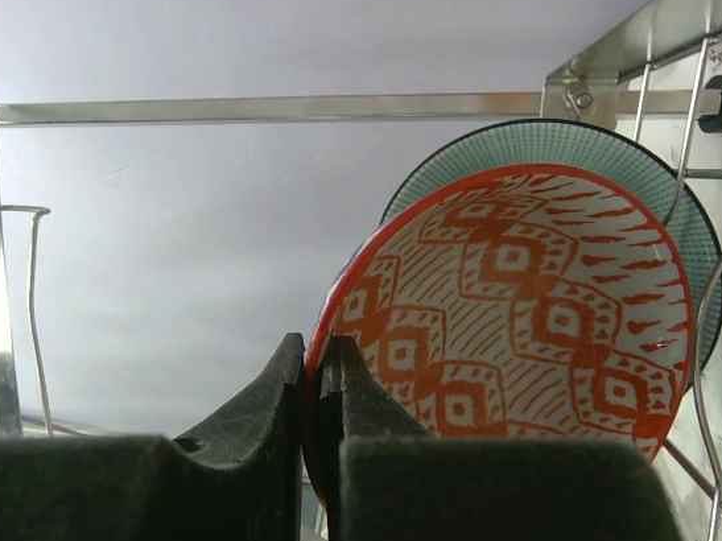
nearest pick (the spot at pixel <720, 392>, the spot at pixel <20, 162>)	the spot at pixel <720, 392>
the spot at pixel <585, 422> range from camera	0.173 m
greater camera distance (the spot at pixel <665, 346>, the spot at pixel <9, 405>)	the spot at pixel <9, 405>
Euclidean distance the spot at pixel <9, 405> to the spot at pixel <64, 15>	0.281 m
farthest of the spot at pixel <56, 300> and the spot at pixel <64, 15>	the spot at pixel <56, 300>
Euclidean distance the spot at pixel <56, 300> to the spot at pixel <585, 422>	0.599 m
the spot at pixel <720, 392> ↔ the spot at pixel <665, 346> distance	0.073 m
